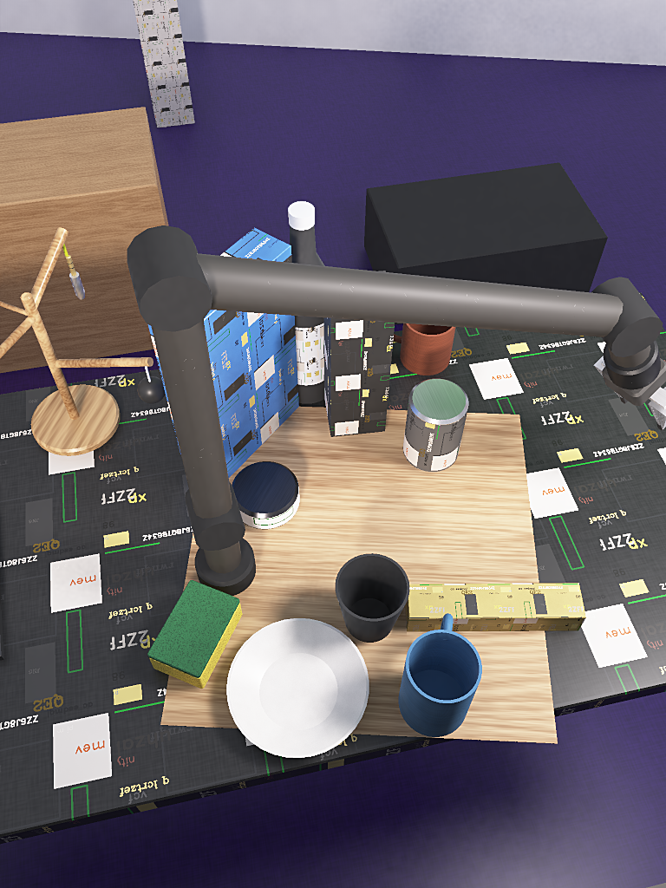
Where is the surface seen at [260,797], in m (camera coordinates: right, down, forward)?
(-0.147, 0.719, 1.657)

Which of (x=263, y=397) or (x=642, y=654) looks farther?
(x=263, y=397)

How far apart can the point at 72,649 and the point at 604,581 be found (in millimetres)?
630

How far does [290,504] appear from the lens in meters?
1.005

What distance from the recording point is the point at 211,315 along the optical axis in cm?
84.6

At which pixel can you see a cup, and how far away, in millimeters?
(371, 595), 958 millimeters

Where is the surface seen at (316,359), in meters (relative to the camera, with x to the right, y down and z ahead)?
(-0.021, -0.111, 1.074)

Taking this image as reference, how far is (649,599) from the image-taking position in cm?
96.7

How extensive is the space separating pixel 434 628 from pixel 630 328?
1.296 ft

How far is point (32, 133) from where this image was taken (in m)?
2.083

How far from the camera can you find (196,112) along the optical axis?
312.8 centimetres

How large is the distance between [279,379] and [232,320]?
0.574 ft

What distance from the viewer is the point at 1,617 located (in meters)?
0.947

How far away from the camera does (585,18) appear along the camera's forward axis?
321.9cm

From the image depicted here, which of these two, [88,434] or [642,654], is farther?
[88,434]

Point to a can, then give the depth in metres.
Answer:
(434, 424), 0.989 metres

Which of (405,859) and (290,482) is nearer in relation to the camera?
(290,482)

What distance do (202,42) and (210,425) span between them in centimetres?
321.7

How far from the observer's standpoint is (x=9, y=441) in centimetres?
110.3
